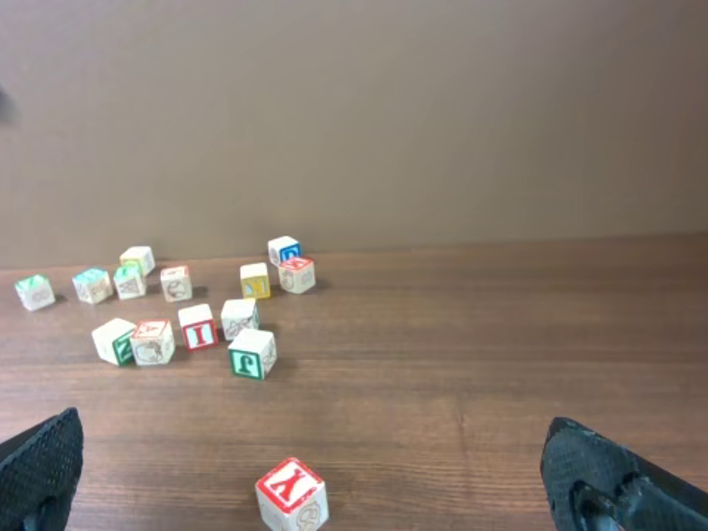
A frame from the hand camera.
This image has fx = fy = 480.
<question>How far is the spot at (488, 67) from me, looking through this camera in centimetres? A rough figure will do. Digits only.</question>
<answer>55</answer>
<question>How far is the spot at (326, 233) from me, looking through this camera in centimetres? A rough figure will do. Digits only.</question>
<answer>63</answer>
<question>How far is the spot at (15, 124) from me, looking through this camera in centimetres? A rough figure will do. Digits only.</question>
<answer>57</answer>
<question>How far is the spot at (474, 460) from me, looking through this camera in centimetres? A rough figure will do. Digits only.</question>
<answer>32</answer>
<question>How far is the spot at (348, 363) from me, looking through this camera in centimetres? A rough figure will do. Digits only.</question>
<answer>42</answer>
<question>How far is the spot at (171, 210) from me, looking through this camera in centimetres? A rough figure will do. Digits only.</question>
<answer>62</answer>
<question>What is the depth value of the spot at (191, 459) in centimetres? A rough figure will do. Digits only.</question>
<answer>33</answer>
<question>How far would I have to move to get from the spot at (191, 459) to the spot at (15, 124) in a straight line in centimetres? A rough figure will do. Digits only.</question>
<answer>50</answer>
